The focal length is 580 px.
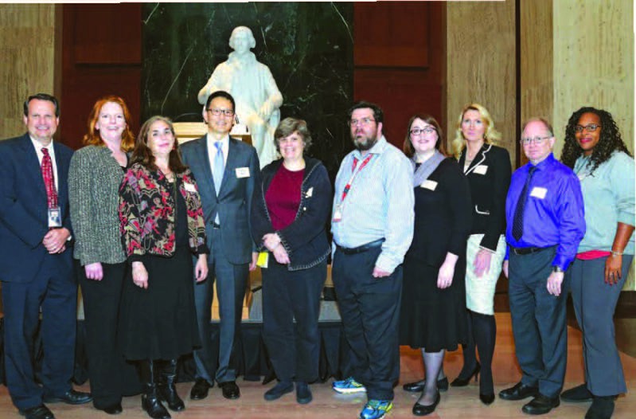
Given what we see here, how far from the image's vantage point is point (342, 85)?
23.6 feet

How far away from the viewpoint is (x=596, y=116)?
303 centimetres

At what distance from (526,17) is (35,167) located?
497 cm

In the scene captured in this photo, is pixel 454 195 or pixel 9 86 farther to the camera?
pixel 9 86

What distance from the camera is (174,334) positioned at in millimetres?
2811

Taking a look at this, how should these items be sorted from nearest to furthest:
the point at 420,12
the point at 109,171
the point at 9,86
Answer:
1. the point at 109,171
2. the point at 9,86
3. the point at 420,12

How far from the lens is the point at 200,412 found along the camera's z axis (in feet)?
9.84

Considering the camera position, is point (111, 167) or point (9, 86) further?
point (9, 86)

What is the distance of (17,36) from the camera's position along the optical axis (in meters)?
6.64

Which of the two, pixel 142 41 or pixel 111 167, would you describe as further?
pixel 142 41

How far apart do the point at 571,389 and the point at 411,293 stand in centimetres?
120

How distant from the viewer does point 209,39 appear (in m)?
7.12

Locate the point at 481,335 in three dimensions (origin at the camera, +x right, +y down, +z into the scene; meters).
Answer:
(0.89, 0.69, 3.18)

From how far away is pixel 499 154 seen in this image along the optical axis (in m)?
3.21

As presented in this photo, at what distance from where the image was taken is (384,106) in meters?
9.20

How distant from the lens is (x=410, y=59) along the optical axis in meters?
9.14

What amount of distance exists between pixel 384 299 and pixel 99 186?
58.9 inches

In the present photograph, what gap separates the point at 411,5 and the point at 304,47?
277cm

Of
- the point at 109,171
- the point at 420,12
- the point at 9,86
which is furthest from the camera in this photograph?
the point at 420,12

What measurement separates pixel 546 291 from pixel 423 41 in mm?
6839

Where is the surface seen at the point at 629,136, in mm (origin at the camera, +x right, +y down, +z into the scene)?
(2824, -661, 5285)

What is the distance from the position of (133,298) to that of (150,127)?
2.72 ft

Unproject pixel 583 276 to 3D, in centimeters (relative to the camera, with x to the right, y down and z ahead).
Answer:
(136, 35, 300)
